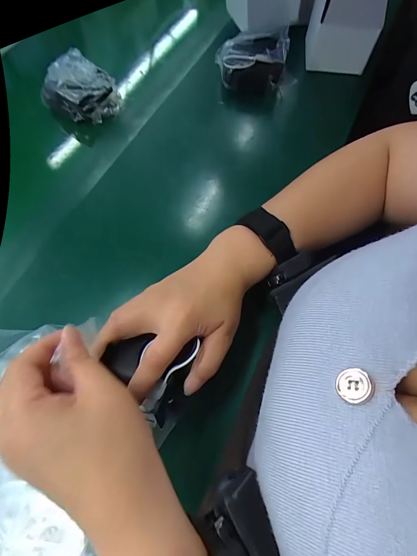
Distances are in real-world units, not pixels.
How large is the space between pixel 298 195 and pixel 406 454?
22.3 centimetres

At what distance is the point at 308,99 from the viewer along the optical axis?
0.51 metres

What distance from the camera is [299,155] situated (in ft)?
2.40

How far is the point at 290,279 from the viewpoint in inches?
10.33

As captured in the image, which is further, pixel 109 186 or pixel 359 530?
pixel 109 186

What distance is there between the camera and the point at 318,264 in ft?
0.87

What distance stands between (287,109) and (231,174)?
306mm

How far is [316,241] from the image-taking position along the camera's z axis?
313 millimetres

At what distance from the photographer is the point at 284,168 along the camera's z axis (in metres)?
0.80

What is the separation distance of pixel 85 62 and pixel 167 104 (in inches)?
8.45

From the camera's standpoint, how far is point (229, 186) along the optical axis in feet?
2.88

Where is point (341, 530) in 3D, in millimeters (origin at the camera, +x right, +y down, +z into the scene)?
(56, 108, 128)

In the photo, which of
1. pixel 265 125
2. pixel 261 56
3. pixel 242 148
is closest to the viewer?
pixel 261 56

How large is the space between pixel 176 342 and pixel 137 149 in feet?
2.16

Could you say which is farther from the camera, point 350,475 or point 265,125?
point 265,125

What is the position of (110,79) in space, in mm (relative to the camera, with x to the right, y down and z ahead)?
(-131, -266, 404)

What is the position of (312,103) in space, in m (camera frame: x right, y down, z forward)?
(0.179, -0.301, 0.520)

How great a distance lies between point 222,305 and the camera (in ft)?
0.80

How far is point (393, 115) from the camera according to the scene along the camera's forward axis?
1.523 ft

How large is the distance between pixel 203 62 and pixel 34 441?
52.8 centimetres

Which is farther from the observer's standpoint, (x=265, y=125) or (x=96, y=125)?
(x=265, y=125)

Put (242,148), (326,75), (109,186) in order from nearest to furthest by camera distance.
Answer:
(326,75) → (242,148) → (109,186)

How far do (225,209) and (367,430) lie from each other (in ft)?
2.89
